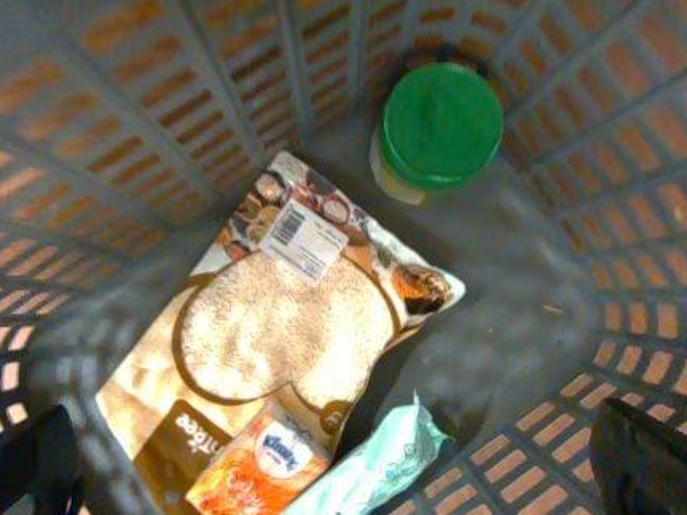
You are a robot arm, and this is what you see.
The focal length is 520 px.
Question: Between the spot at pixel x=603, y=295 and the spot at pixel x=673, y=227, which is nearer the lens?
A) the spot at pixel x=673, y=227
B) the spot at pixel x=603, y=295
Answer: A) the spot at pixel x=673, y=227

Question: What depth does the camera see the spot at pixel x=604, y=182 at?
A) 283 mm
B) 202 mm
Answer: A) 283 mm

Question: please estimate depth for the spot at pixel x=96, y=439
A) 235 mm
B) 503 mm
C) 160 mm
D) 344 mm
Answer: D) 344 mm

